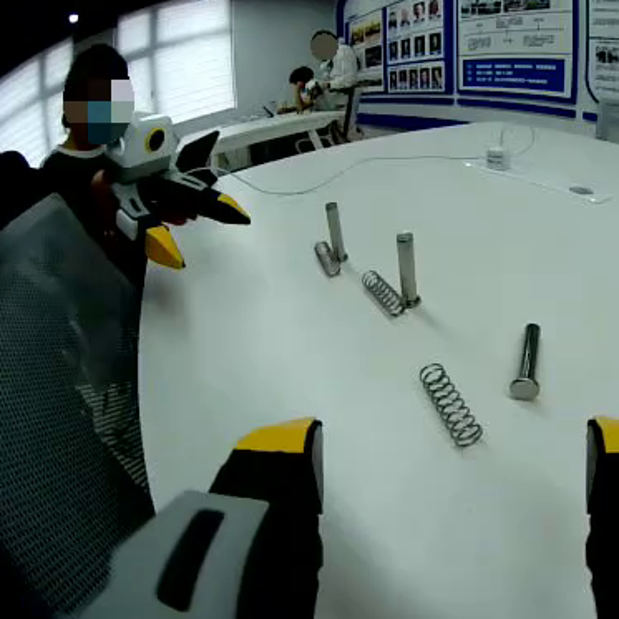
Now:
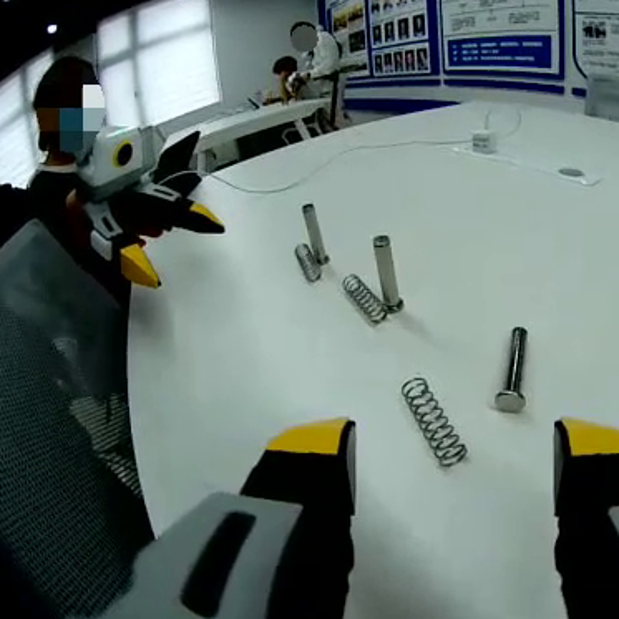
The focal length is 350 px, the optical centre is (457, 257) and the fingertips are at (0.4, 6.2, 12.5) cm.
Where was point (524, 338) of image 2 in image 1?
[537, 334]
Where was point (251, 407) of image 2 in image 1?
[264, 392]
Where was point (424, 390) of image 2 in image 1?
[441, 375]
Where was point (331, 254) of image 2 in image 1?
[348, 253]
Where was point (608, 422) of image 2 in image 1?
out of view
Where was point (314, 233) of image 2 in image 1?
[335, 231]
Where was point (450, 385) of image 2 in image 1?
[465, 373]
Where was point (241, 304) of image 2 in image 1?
[257, 295]
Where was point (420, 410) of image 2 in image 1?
[437, 394]
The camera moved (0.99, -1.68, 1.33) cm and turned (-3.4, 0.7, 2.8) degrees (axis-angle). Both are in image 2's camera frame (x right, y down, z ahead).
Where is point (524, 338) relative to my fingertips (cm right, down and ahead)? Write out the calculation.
In image 1: (537, 334)
Lens distortion: small
Without the rotation = (537, 334) rotated by (3.4, -0.7, -2.8) degrees = (535, 308)
Shift in y = 308 - 338 = -30 px
Pixels from centre = 308 - 257 = 51 px
Depth = (focal length · move down - pixels from centre · move ahead) / shift = (350 · (-1.68) - 51 · 1.33) / (-30) = (-588 - 67.83) / (-30) = -655.83 / (-30) = 21.9 cm
Right of the camera ≈ 4.3 cm
Down from the camera ≈ 5.3 cm
Offset = (right, down, depth) - fingertips = (4.3, 5.3, 21.9) - (0.4, 6.2, 12.5) = (3.9, -0.9, 9.4) cm
Between the fingers? no
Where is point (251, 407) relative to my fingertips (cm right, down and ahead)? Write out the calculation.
In image 1: (264, 392)
Lens distortion: too large to triangulate
Depth by eye ≈ 17.7 cm
Right of the camera ≈ -12.9 cm
Down from the camera ≈ 9.4 cm
Offset = (right, down, depth) - fingertips = (-12.9, 9.4, 17.7) - (0.4, 6.2, 12.5) = (-13.3, 3.2, 5.2) cm
Between the fingers? no
